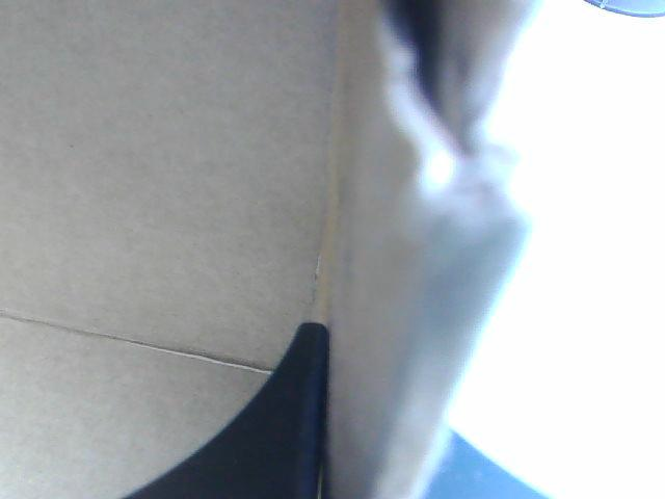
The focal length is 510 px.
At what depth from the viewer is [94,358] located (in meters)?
0.205

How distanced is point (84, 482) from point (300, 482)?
15.7 cm

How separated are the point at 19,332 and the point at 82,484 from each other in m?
0.067

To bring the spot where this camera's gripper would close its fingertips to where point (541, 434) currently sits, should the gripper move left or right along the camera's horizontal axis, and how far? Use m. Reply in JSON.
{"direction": "right", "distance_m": 0.083}

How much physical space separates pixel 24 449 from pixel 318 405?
15.4 centimetres

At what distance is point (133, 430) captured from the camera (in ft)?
0.629

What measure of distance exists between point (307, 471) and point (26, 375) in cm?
17.8

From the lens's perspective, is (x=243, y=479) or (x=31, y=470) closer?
(x=243, y=479)

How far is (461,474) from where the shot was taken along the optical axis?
0.065m

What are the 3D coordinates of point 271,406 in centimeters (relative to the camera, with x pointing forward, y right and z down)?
(8.3, -1.0, 2.9)

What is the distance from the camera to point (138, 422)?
19.4 cm

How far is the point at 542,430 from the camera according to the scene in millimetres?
207

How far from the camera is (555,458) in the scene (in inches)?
8.03

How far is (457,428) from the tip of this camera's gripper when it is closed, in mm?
110

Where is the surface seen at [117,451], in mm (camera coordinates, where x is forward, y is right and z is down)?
(188, -77, 82)

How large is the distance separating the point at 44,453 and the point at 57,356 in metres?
0.036

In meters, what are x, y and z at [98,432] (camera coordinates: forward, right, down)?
(0.190, -0.086, 0.076)

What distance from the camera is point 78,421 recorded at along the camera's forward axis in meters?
0.192

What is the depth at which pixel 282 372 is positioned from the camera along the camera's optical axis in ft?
0.308

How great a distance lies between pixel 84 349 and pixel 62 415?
0.025 meters

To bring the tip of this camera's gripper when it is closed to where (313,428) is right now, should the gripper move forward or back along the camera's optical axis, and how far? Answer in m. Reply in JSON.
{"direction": "back", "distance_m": 0.045}

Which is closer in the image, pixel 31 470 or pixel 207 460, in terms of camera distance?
pixel 207 460

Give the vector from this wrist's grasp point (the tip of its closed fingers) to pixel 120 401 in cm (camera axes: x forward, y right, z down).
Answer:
(7.5, -8.2, 3.5)

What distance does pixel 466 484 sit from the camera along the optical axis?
0.062m

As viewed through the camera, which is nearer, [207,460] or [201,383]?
[207,460]
